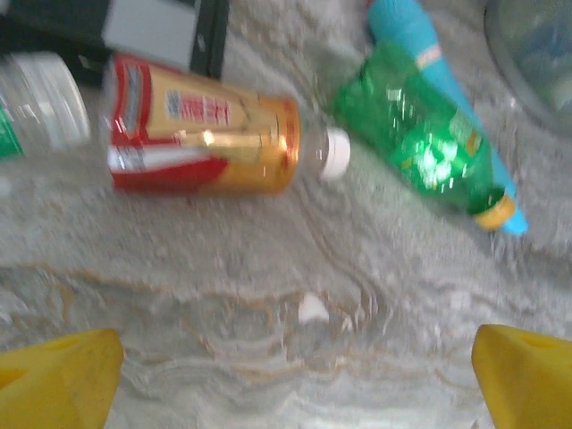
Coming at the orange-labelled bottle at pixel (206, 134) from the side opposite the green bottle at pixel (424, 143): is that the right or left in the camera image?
left
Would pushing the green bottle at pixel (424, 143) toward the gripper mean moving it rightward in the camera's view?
no
